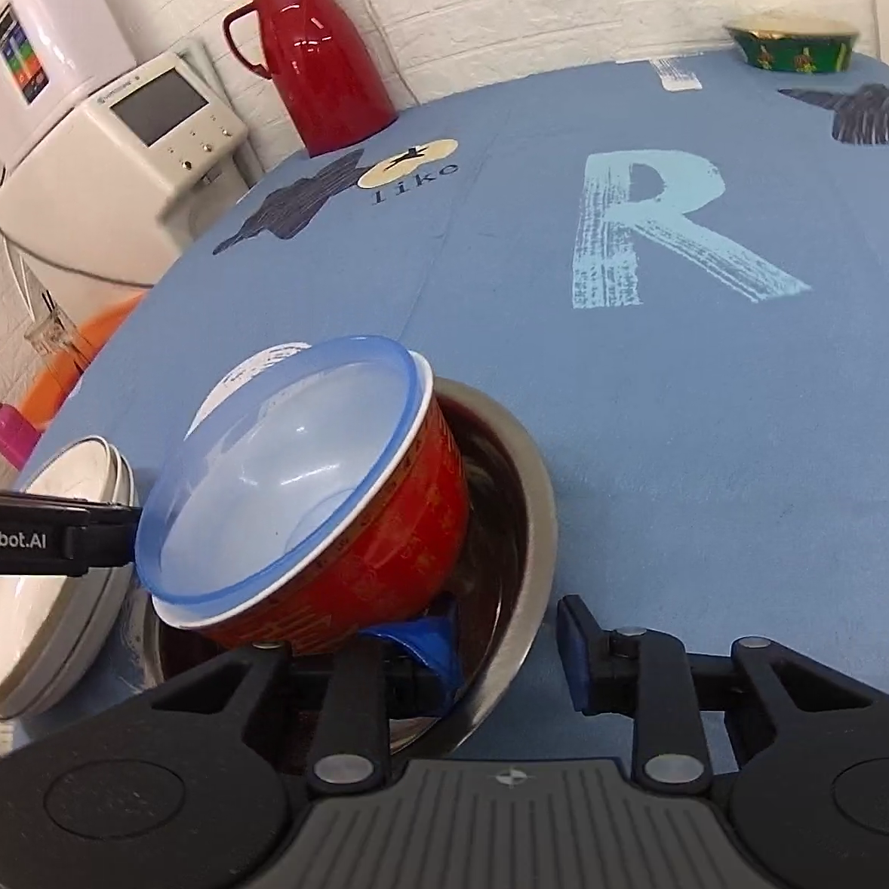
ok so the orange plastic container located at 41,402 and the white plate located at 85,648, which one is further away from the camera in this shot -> the orange plastic container
